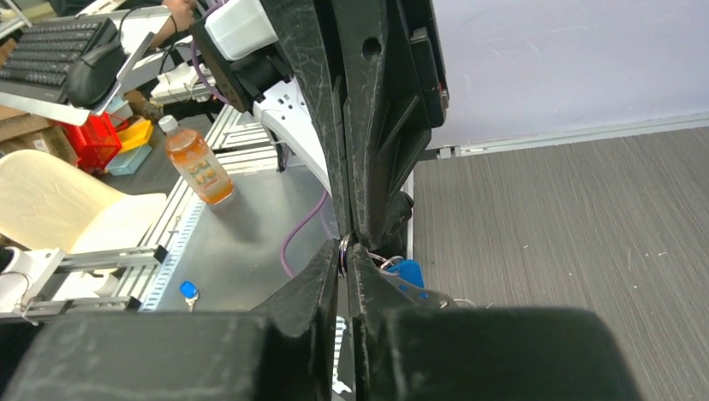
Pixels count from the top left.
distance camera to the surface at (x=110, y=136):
267 centimetres.
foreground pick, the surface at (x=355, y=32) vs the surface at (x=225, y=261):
The surface at (x=355, y=32).
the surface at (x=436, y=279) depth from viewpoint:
56 centimetres.
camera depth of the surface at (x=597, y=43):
62 centimetres.
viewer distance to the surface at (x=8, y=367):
3 centimetres.
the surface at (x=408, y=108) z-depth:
17 centimetres.
